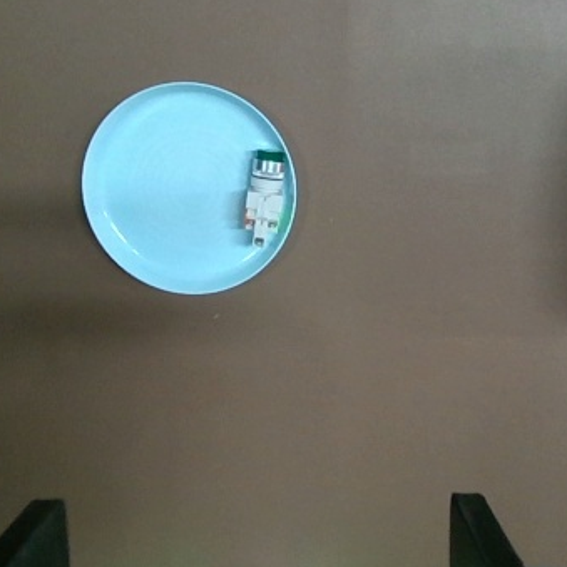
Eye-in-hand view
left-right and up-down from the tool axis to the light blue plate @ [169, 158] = Left by 10.7 centimetres, then up by 12.1 centimetres.
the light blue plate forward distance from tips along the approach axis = 41.4 centimetres.
